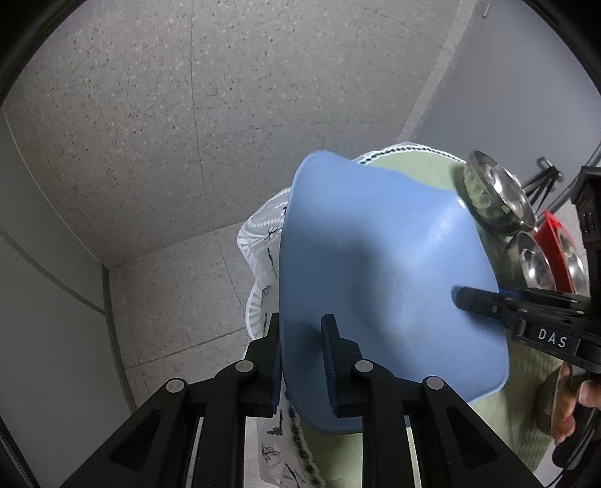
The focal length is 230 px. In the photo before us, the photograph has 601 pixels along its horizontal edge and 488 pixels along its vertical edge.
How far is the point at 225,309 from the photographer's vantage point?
1040 millimetres

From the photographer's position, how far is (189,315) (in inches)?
39.05

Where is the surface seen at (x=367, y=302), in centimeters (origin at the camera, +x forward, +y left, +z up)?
(18.1, -5.4, -3.5)

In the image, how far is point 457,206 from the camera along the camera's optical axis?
0.224 metres

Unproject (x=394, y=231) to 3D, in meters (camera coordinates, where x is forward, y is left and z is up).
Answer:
(0.201, -0.086, 0.026)

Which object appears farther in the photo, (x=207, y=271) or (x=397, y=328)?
(x=207, y=271)

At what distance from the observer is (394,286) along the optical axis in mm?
190

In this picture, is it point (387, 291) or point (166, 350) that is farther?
point (166, 350)

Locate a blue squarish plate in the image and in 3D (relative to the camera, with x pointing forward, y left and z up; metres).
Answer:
(390, 285), at (0.190, -0.078, -0.023)

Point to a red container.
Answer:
(556,240)

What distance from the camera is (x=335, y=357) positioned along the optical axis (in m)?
0.087

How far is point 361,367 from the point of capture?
7.6 cm

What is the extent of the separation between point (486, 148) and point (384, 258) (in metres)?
1.300

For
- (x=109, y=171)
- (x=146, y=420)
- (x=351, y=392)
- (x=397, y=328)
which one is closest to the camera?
(x=146, y=420)

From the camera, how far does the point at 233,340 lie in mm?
979

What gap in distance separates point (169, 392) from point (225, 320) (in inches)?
40.71

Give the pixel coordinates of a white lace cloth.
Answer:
[263,240]

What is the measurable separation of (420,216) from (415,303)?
8.7 centimetres

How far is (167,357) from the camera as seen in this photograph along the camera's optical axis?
2.884 feet

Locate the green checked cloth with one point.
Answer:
(413,169)
